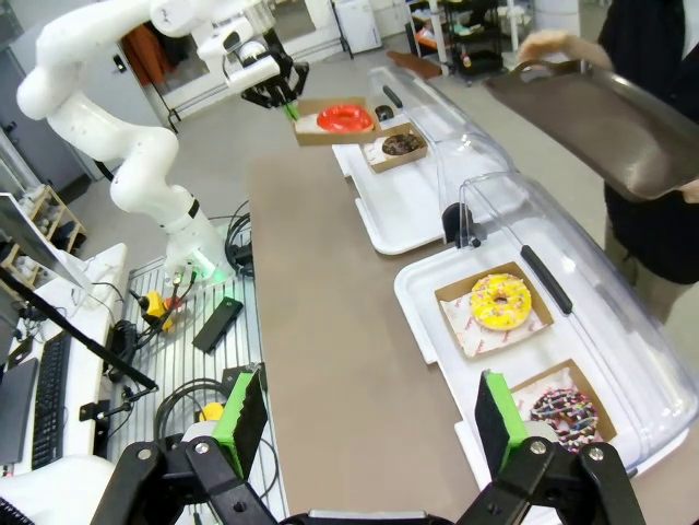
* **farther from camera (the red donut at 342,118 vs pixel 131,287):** Pixel 131,287.
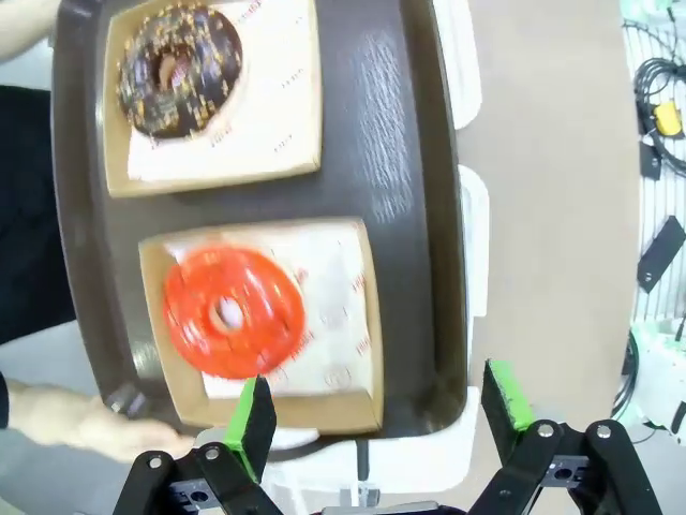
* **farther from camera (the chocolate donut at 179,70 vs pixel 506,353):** Pixel 506,353.
